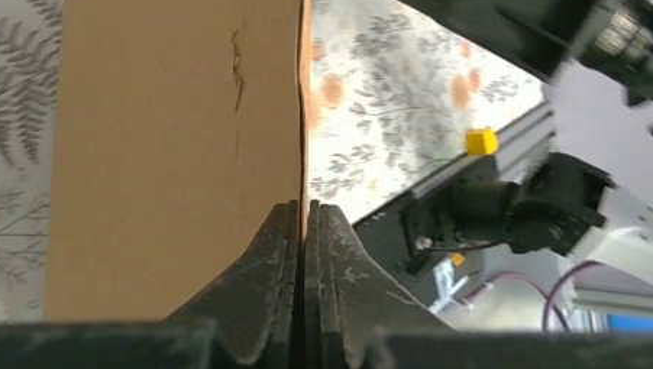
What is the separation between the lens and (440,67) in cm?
66.5

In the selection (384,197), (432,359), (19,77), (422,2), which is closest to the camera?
(432,359)

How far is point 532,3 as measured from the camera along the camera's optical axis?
355 mm

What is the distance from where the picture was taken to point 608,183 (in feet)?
1.901

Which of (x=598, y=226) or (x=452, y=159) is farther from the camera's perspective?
(x=452, y=159)

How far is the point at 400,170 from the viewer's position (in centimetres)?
60.3

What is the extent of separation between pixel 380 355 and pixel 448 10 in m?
0.346

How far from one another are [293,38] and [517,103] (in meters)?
0.715

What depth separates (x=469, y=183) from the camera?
2.148ft

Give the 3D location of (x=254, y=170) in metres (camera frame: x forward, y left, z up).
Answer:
(0.156, 0.018, 0.004)

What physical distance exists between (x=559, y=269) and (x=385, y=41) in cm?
48.7

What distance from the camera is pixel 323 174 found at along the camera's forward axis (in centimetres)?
51.9

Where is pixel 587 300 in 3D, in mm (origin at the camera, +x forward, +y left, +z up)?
(929, -382, -168)

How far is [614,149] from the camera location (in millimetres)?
865

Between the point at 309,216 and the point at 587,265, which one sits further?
the point at 587,265

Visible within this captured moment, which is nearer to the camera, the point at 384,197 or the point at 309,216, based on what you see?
the point at 309,216

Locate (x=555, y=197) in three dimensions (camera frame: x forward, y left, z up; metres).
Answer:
(0.560, -0.205, -0.011)

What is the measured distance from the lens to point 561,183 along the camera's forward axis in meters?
0.571

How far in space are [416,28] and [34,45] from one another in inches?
15.61

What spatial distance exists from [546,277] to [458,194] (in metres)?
0.297

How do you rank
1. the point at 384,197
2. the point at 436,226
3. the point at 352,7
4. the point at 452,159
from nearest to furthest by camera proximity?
the point at 352,7 < the point at 384,197 < the point at 436,226 < the point at 452,159

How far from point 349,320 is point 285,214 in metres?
0.052

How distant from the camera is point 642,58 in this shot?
0.409 meters
